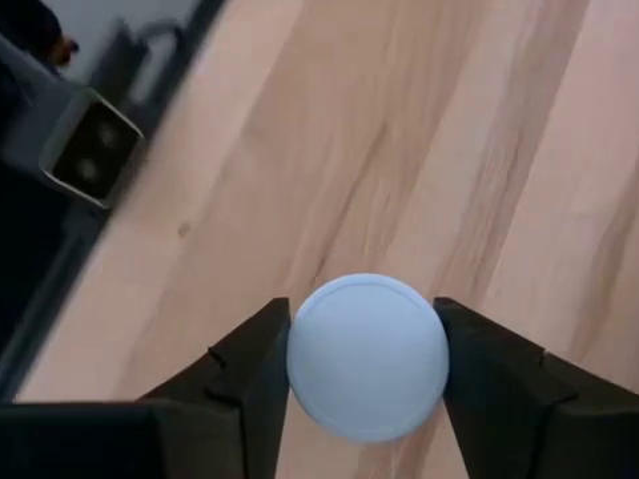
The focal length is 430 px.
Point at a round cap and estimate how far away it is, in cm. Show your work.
Location: (366, 354)
Endpoints: (368, 274), (368, 441)
Span in the image = 441 - 274 = 167 px
Real span ≈ 3.7 cm
Distance from the camera = focal length * real span / span in the image = 430 * 3.7 / 167 = 9.5 cm
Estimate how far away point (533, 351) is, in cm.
7.4
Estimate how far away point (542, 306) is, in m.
0.184
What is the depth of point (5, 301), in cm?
23.6
